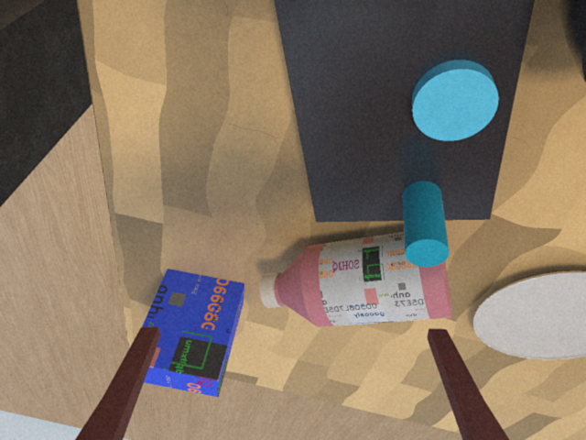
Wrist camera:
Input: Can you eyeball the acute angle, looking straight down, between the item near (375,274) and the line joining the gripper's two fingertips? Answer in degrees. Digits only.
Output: 21
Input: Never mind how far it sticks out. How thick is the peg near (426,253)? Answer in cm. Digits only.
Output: 2.5
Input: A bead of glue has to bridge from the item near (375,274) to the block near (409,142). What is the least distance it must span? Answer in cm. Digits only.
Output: 1.6
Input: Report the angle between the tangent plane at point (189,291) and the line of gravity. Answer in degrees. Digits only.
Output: 0
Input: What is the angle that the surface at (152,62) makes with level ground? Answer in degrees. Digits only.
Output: 0
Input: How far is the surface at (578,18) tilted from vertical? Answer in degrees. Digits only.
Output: 3
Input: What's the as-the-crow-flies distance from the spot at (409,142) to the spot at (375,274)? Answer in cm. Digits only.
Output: 10.3
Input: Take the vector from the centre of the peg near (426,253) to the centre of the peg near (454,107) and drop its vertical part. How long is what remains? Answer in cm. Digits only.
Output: 7.3
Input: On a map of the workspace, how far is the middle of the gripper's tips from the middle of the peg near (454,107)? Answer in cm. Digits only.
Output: 7.0
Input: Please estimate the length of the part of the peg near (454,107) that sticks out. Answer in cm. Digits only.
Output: 1.0
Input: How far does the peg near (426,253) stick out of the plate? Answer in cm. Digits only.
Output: 5.1
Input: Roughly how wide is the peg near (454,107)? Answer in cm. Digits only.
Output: 4.3
